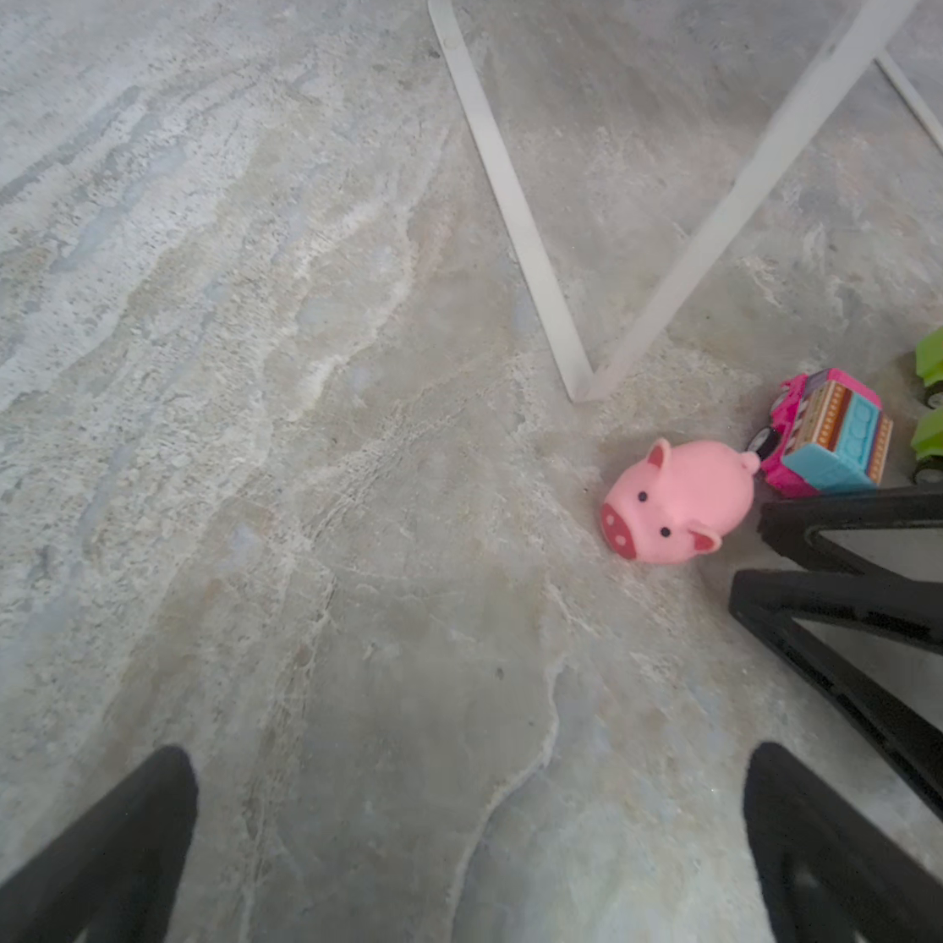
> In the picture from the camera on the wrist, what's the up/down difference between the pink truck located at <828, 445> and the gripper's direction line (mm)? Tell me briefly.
10 mm up in the wrist view.
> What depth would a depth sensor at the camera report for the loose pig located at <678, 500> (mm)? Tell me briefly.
It's about 164 mm away.
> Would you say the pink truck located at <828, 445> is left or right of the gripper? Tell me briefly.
The answer is right.
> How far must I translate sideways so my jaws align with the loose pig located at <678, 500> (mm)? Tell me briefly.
Something like 62 mm right.
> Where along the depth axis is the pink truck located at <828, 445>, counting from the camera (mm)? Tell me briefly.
The camera is 175 mm from the pink truck located at <828, 445>.
